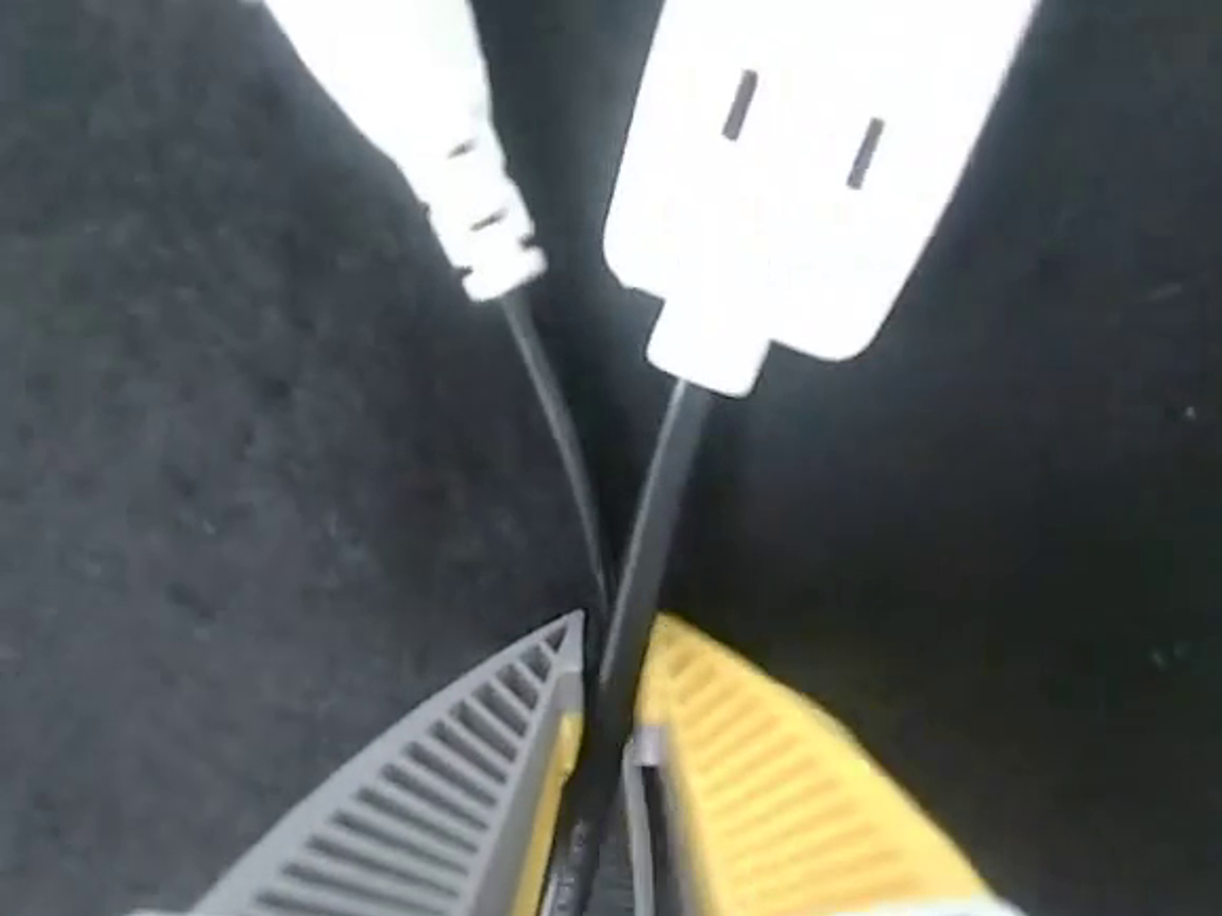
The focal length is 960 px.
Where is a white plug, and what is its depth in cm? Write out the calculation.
Position in the image: (805, 131)
Endpoints: (631, 126), (940, 214)
Span in pixels = √((940 − 631)² + (214 − 126)²) = 321 px
Actual span ≈ 3.4 cm
Distance from the camera = focal length × actual span / span in pixels = 960 × 3.4 / 321 = 10.2 cm
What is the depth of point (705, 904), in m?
0.086
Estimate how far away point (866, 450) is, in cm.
12.6
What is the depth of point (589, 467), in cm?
13.7
